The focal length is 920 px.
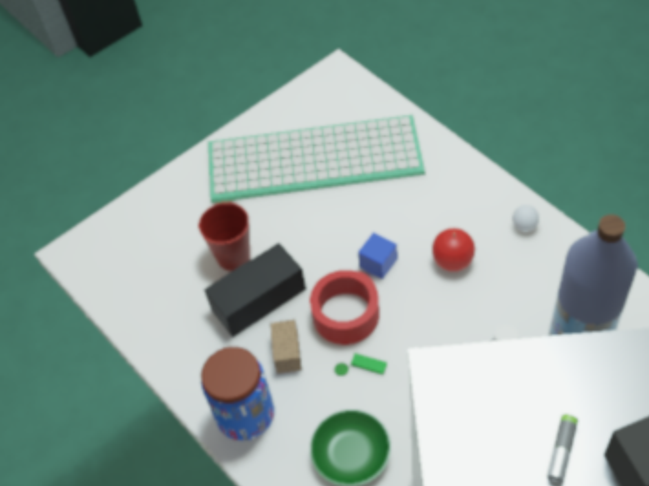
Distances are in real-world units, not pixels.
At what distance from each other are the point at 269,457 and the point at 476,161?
606mm

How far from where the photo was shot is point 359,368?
1327 millimetres

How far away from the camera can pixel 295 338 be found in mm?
1321

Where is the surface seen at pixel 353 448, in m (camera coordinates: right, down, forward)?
(0.040, 0.282, 1.254)

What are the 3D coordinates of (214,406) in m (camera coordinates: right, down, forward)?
(-0.142, 0.213, 1.199)

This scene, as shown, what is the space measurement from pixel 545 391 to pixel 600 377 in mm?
58

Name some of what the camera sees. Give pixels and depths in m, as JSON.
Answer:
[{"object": "cup", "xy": [227, 227], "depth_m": 1.448}, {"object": "box", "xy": [286, 346], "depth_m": 1.315}, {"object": "keyboard", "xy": [313, 158], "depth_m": 1.546}]

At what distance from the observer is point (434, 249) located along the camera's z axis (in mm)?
1384

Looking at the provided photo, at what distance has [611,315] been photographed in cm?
114.7

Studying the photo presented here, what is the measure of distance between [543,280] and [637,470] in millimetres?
620

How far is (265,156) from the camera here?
1.557 metres

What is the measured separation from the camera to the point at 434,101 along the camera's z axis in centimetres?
284.7

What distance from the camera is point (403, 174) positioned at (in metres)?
1.515

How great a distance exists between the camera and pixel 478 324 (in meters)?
1.353
